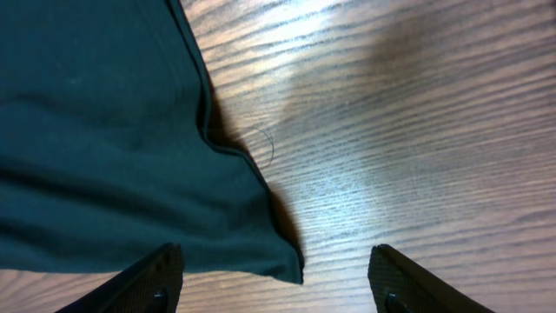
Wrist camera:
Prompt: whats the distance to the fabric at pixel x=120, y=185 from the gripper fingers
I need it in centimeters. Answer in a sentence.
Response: Measured at the fingertips, my distance to the fabric at pixel x=120, y=185 is 17.7cm.

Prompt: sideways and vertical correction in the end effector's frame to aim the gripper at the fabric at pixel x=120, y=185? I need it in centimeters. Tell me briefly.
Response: You'd move 12.4cm left and 4.3cm down.

